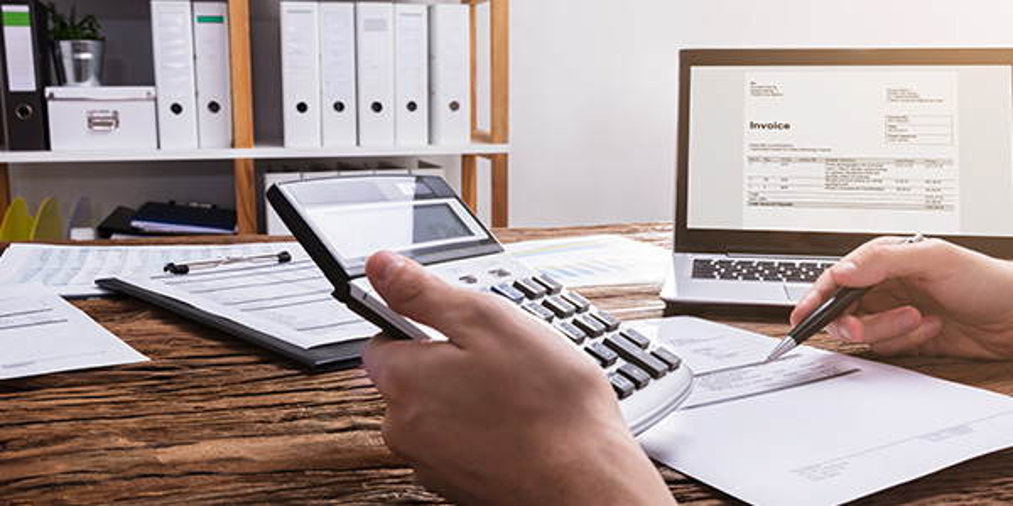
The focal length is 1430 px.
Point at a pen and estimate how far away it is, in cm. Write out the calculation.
Pixel: (824, 314)
Opposite edges: (765, 361), (920, 235)
Span in pixels = sqrt((920 - 765)^2 + (361 - 235)^2) = 200 px
Real span ≈ 11.9 cm
Depth = focal length * real span / span in pixels = 1430 * 11.9 / 200 = 85.1 cm
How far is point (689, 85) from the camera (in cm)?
110.6
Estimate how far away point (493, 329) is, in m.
0.651
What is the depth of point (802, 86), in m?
1.090
